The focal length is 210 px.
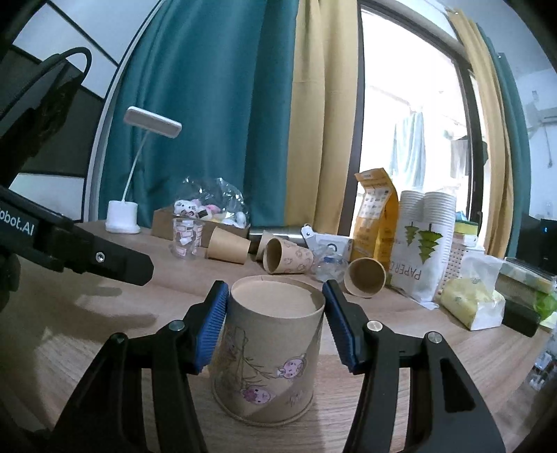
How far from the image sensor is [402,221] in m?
0.391

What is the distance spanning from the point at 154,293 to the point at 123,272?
0.173 meters

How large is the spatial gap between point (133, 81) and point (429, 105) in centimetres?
220.7

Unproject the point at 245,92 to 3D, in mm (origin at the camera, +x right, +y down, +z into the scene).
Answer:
(-93, -440, 583)

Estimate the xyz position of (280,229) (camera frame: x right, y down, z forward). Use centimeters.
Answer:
(1.6, -0.2, 56.2)

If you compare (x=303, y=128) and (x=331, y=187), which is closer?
(x=303, y=128)

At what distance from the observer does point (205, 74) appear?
51.4cm

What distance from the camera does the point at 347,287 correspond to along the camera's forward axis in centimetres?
35.7

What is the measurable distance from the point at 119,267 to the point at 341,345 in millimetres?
111

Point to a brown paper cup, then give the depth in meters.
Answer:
(268, 352), 0.086 meters

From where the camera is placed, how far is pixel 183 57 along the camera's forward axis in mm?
488

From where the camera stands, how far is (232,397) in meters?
0.093

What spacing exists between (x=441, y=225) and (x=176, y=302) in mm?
436

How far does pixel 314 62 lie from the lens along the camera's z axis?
1.554ft

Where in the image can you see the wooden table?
[464, 354]

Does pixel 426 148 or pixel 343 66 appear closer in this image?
pixel 343 66

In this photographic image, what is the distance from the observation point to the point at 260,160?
1.839ft

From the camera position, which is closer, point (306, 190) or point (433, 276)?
point (433, 276)

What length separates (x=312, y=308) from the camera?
10.3 centimetres
